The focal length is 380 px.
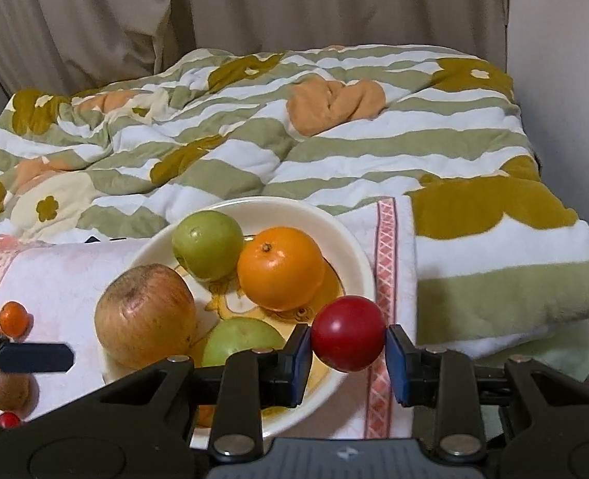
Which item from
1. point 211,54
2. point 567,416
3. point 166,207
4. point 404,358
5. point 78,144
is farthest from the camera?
point 211,54

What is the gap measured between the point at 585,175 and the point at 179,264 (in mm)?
788

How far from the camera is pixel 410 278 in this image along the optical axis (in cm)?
26.8

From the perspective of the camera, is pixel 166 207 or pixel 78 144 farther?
pixel 78 144

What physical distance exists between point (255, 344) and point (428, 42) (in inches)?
52.24

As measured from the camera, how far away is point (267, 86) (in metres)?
0.970

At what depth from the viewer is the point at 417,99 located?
2.553 ft

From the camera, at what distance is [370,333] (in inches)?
5.15

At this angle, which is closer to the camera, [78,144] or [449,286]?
[449,286]

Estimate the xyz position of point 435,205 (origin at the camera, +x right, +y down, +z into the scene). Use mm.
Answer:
(174, -43, 458)

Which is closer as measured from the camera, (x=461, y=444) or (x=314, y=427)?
(x=461, y=444)

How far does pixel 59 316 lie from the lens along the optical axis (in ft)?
1.053

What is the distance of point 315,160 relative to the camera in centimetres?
73.4

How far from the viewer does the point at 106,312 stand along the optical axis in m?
0.227

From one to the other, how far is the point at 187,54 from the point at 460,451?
1.468 meters

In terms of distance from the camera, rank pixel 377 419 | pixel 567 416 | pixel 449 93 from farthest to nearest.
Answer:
pixel 449 93 > pixel 377 419 > pixel 567 416

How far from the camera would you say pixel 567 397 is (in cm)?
6.5

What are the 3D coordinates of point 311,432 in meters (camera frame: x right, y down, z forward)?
(0.008, 0.114, 0.209)

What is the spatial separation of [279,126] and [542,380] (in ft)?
2.414

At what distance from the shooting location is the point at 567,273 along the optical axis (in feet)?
1.110

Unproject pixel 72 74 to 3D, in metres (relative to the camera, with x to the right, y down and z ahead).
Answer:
(-0.940, -0.665, 1.299)

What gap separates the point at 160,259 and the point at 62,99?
3.586 ft

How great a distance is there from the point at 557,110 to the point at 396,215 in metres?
0.721
